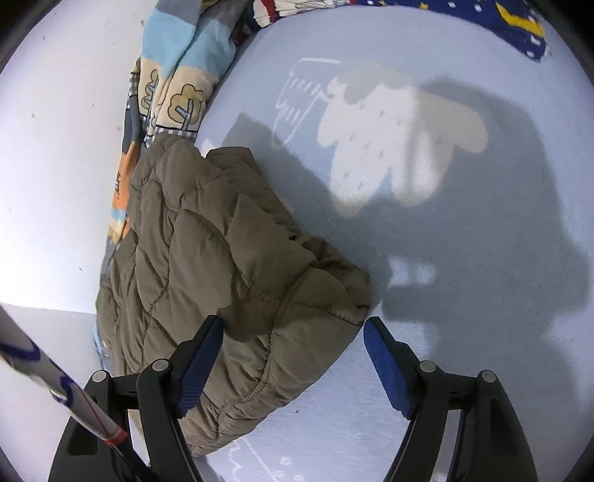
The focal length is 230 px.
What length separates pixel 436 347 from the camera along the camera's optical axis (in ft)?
0.324

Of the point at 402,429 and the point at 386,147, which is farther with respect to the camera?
the point at 386,147

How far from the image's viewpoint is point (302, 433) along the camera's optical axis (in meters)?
0.141

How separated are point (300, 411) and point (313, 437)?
0.087ft

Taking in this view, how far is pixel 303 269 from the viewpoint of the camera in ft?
0.369

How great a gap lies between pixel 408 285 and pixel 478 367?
0.210ft

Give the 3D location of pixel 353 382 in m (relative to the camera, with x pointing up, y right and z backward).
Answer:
(-0.091, 0.037, -0.127)

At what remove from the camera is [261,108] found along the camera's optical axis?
0.843 feet

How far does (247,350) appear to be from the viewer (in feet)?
0.356

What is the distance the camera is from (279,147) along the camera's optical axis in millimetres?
213

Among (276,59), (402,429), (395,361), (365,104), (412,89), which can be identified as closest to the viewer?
(395,361)

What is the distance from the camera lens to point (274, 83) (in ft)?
0.818

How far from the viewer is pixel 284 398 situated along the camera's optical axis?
113 mm

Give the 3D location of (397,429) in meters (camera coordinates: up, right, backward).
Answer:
(-0.115, 0.063, -0.098)

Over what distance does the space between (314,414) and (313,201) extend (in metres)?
0.165

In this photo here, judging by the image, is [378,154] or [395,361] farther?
[378,154]

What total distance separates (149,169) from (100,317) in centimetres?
21.8
